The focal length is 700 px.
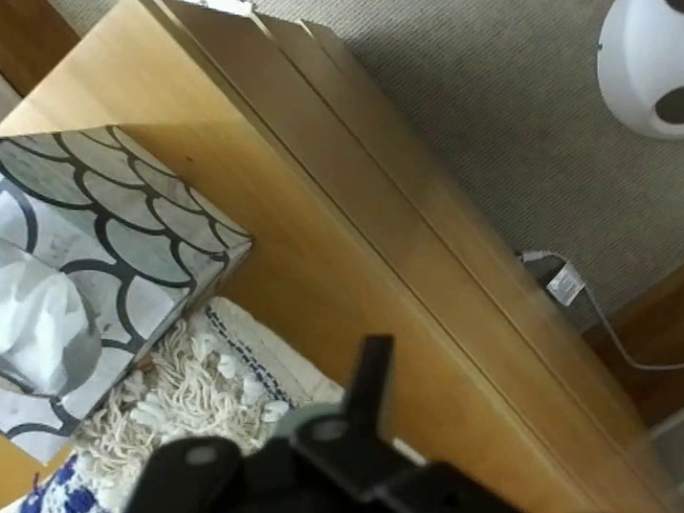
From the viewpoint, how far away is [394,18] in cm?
115.7

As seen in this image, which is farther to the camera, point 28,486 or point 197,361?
point 28,486

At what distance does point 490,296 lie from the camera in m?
0.721

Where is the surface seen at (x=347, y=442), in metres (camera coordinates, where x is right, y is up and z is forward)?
(0.001, -0.030, 0.112)

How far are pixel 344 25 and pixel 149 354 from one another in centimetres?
90.9

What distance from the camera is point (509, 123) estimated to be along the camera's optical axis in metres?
1.167

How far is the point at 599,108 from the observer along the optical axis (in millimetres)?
1137

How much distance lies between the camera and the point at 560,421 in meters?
0.594

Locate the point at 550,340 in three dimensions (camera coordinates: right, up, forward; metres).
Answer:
(0.265, -0.107, 0.863)

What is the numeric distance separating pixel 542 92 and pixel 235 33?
705 millimetres

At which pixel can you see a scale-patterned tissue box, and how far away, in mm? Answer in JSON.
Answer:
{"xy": [118, 189], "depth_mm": 379}

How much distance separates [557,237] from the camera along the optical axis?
1198 mm

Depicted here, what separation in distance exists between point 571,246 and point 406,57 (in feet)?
1.408

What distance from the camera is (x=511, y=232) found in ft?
3.958

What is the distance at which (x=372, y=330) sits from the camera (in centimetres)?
46.2

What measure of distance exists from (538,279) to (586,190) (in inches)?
6.91

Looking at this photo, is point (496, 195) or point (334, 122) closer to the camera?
point (334, 122)

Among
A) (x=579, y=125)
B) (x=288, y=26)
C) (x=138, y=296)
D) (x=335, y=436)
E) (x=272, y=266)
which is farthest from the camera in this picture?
(x=579, y=125)
